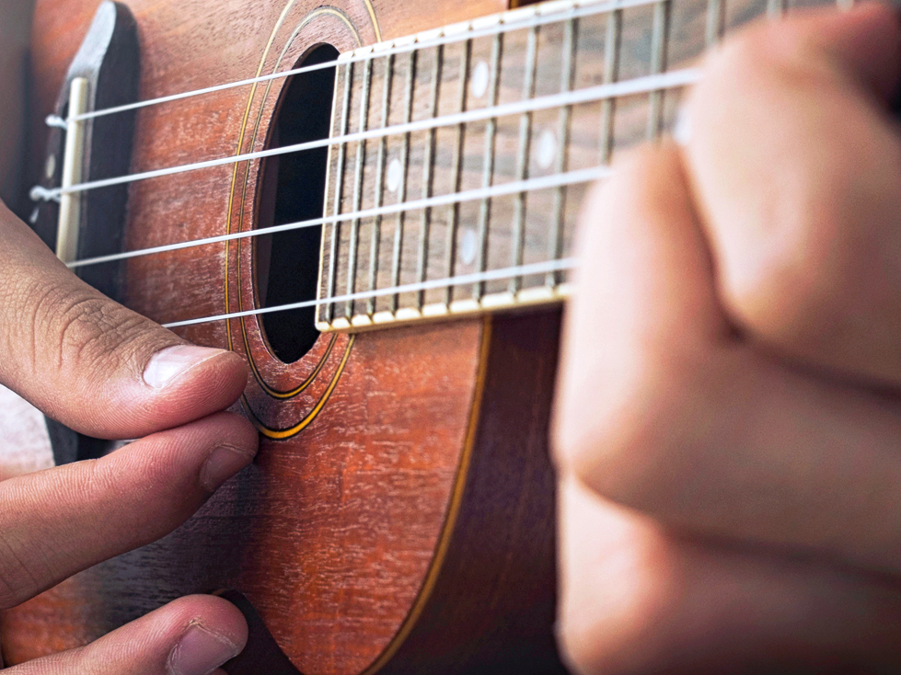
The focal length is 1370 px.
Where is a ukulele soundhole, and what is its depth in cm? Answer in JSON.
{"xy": [291, 206], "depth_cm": 28.6}
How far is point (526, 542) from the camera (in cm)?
23.2
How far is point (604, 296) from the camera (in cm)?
16.8
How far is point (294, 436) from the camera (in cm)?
26.2
